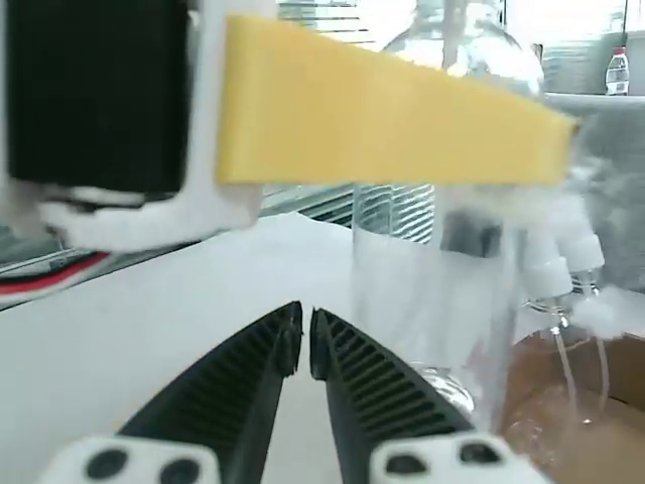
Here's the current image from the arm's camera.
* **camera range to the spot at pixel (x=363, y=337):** 121mm
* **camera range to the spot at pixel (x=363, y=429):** 86mm
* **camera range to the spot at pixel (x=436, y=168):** 69mm
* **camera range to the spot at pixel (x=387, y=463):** 75mm
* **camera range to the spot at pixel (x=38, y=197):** 64mm
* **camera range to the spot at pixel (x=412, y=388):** 98mm
